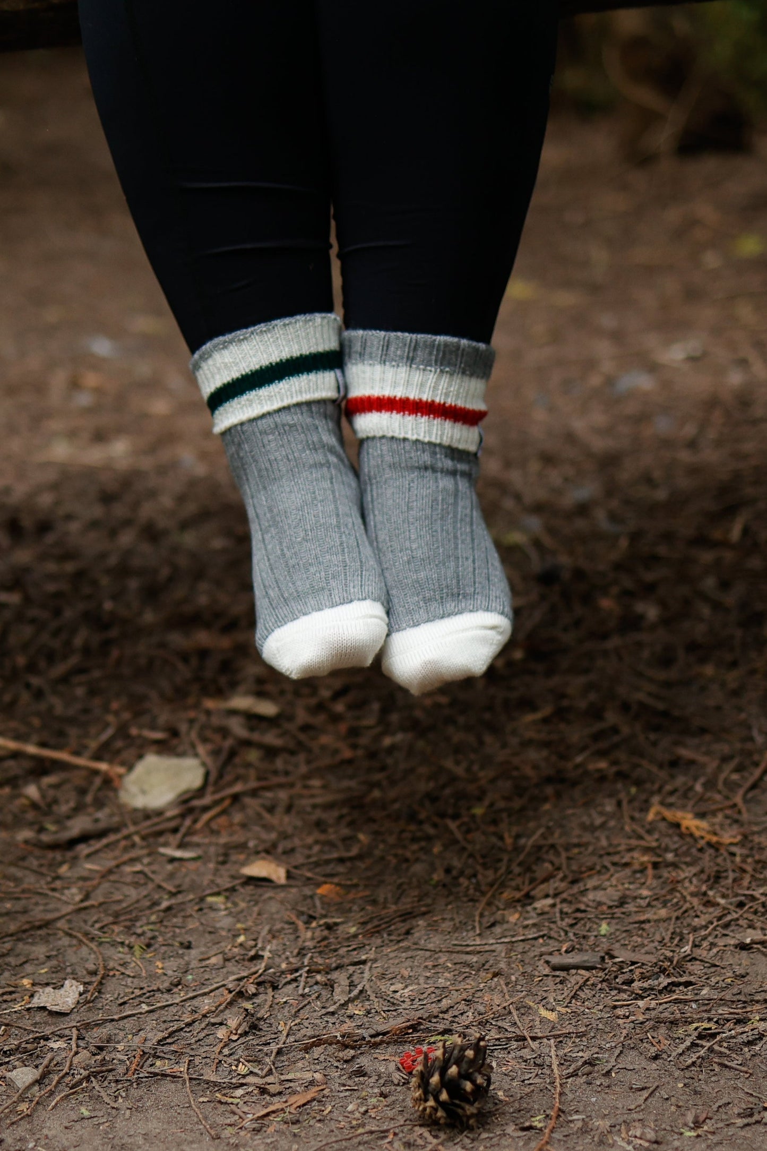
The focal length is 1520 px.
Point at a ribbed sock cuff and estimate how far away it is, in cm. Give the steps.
Location: (416, 387)
Endpoints: (344, 372), (483, 401)
Span in the image = √((483 − 344)² + (401 − 372)²) = 142 px
Actual span ≈ 10.3 cm
Depth = focal length × actual span / span in the image = 1520 × 10.3 / 142 = 110.3 cm
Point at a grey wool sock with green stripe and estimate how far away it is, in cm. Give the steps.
Location: (295, 492)
Endpoints: (265, 324), (334, 669)
Span in the image = √((334 − 265)² + (669 − 324)²) = 352 px
Actual span ≈ 25.1 cm
Depth = focal length × actual span / span in the image = 1520 × 25.1 / 352 = 108.4 cm
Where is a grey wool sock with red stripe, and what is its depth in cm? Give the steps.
Location: (425, 502)
Endpoints: (405, 333), (450, 678)
Span in the image = √((450 − 405)² + (678 − 333)²) = 348 px
Actual span ≈ 25.0 cm
Depth = focal length × actual span / span in the image = 1520 × 25.0 / 348 = 109.2 cm
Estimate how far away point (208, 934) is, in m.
1.097
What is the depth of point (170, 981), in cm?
104.3
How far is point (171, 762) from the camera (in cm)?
129.9
